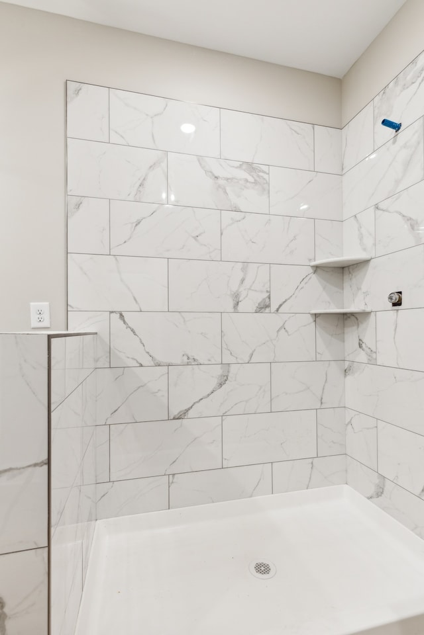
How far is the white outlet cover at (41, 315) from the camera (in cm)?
134.4
